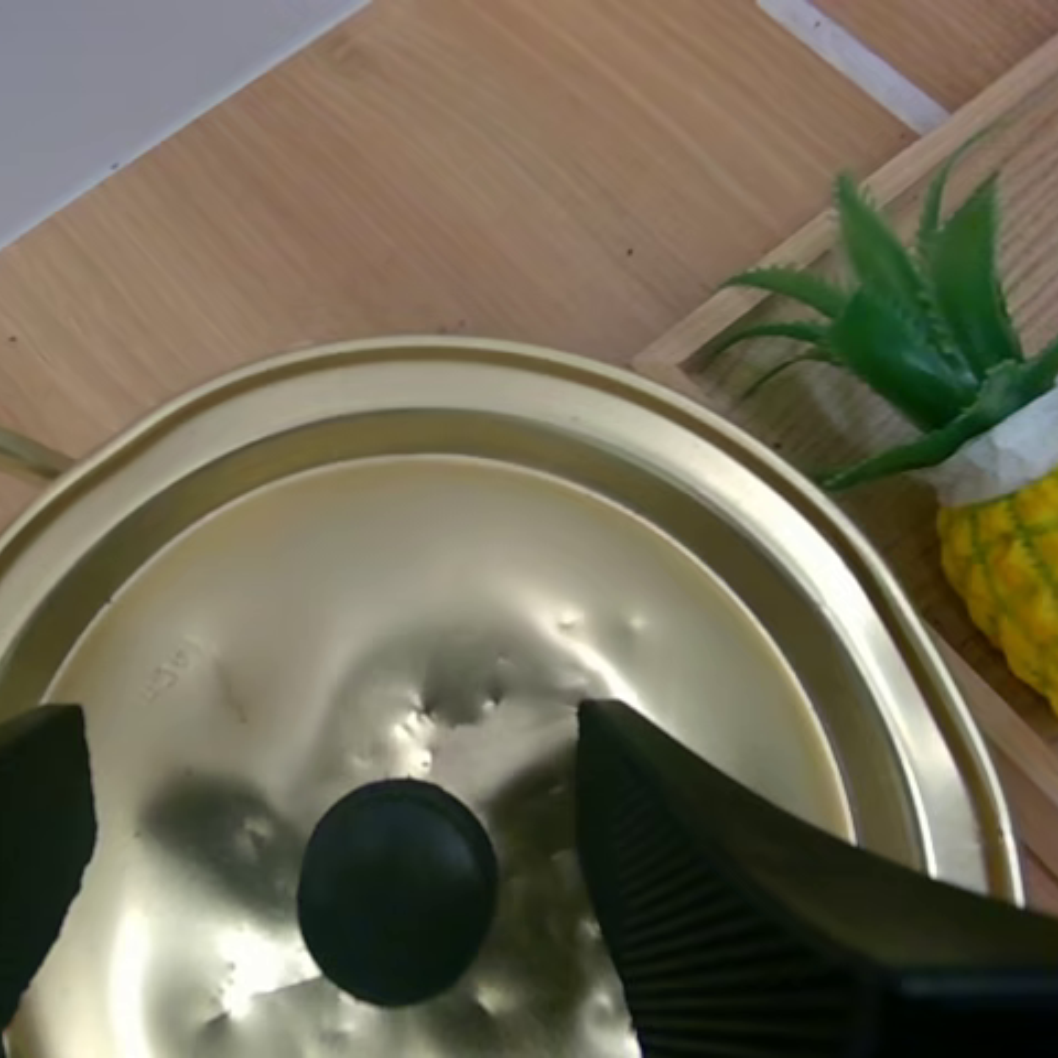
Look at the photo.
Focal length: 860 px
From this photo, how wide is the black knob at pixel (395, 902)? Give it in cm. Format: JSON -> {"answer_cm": 2.3}
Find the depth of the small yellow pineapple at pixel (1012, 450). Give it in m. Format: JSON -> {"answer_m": 0.158}
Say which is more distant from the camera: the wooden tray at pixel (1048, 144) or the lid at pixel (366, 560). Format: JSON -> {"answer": "wooden tray"}
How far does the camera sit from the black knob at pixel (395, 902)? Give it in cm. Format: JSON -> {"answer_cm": 9.9}
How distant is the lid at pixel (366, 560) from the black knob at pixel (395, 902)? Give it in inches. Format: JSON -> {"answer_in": 2.3}
